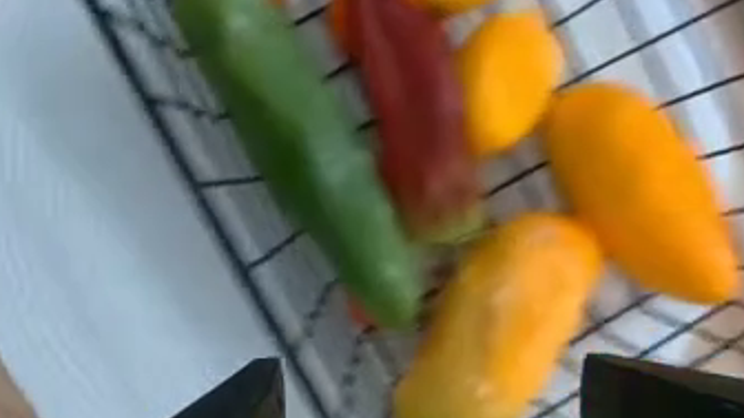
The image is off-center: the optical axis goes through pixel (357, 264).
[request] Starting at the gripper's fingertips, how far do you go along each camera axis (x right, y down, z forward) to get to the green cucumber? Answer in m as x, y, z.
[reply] (-0.038, -0.072, 0.169)
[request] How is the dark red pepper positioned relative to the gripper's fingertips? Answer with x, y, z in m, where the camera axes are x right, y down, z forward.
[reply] (0.015, -0.060, 0.181)
